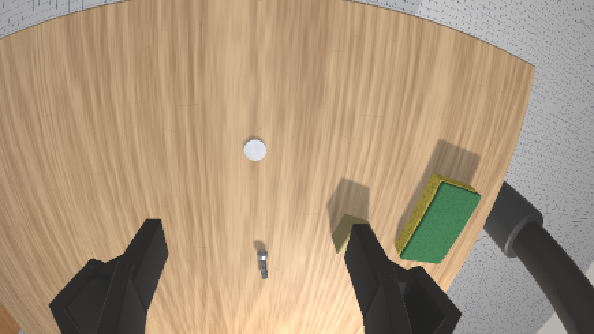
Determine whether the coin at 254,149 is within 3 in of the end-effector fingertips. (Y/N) N
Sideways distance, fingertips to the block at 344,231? Something like 3.5 in to the right.
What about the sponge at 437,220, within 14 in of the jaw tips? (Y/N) Y
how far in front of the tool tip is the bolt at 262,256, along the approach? About 4.8 in along the axis.
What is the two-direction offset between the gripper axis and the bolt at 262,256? You'd go 0.1 in to the right and 4.9 in down.
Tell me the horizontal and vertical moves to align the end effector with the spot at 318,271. 2.9 in to the right and 6.4 in down in the gripper's own frame.
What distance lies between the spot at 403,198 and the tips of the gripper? Approximately 8.4 in.
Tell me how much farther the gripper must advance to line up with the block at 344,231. Around 4.5 in to go.
